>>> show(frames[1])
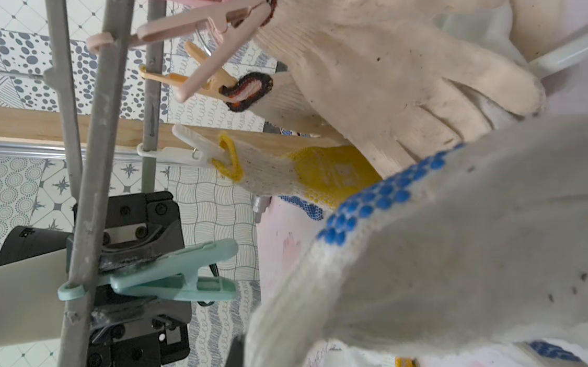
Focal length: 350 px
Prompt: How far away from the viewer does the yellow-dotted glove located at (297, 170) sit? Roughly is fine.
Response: The depth is 11 inches.

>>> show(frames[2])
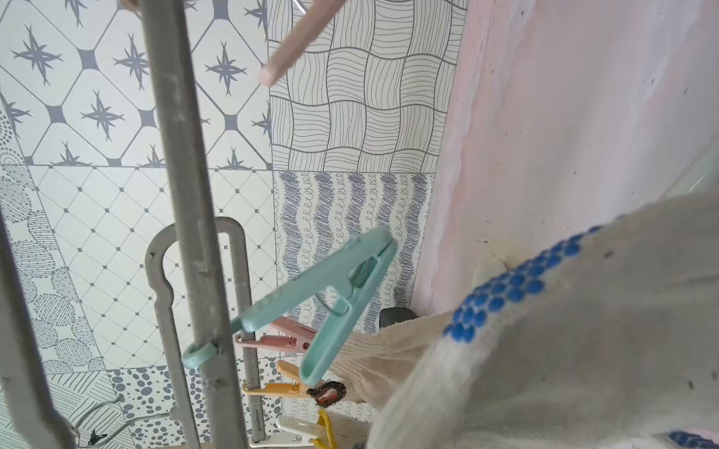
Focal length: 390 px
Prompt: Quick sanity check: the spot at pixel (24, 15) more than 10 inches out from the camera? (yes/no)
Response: yes

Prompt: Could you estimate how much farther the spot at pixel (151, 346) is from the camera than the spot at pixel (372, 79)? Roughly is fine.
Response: The gap is 7 inches.

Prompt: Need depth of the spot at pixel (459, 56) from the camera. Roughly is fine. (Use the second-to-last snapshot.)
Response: Roughly 10 inches from the viewpoint.

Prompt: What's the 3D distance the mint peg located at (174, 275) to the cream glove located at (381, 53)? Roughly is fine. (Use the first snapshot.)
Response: I'd say 7 inches.

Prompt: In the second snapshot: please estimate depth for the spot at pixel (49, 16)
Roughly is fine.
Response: Its depth is about 19 inches.

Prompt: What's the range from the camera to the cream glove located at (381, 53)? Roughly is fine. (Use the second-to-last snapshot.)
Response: The cream glove located at (381, 53) sits about 9 inches away.

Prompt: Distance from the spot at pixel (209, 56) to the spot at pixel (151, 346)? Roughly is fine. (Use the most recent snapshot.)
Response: The distance is about 21 inches.

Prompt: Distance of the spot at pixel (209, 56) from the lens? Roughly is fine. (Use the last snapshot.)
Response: Roughly 21 inches.

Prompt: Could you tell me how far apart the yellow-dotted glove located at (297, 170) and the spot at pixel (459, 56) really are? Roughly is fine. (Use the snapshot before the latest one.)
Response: Around 5 inches, point to point.

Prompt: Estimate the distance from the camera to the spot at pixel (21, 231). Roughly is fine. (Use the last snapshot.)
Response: Roughly 24 inches from the viewpoint.

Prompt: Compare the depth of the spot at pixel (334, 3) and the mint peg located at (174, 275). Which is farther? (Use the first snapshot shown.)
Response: Farther: the spot at pixel (334, 3)

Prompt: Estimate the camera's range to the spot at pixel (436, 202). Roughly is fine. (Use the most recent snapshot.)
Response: Around 25 inches.

